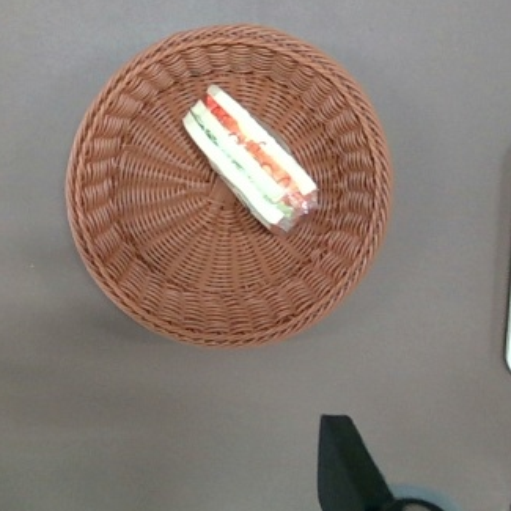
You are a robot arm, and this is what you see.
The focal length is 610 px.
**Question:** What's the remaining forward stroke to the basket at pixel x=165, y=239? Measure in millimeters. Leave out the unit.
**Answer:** 438

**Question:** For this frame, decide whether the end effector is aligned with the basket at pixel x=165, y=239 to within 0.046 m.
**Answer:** Yes.

